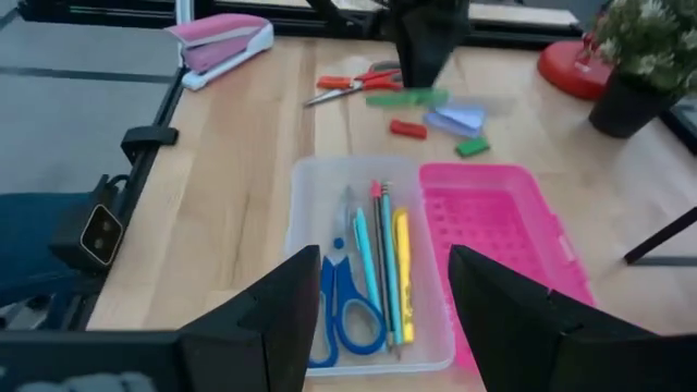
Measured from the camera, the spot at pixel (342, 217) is 0.377 m away.
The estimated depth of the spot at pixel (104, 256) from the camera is 0.305 m.
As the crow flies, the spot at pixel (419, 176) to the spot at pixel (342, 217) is 0.097 m.
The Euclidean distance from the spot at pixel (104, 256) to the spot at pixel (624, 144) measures 0.646 m.
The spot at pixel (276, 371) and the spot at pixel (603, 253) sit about 0.424 m from each other.
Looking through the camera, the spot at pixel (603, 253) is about 0.376 m away.
